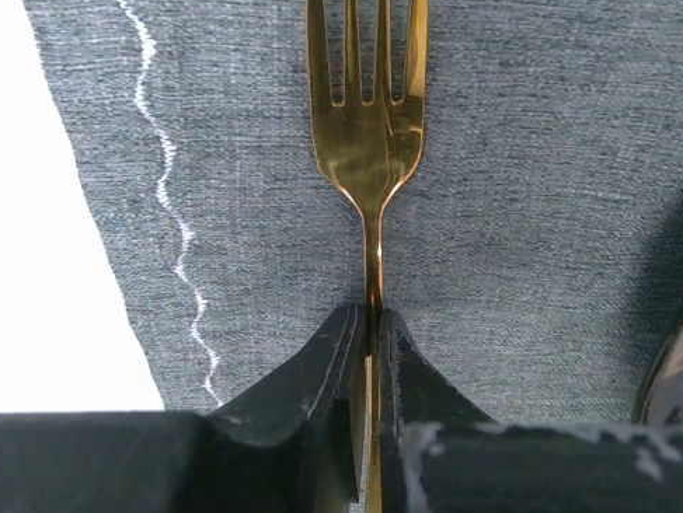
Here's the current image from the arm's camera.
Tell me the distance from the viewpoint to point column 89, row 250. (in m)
It's about 0.144 m away.
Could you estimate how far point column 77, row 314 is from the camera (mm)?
Estimated at 159 mm.
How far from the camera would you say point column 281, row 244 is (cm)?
That's 14.0 cm.
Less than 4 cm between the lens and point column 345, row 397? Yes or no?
No.
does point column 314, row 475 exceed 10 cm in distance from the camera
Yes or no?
No.
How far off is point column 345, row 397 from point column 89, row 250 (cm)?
About 8.5 cm.
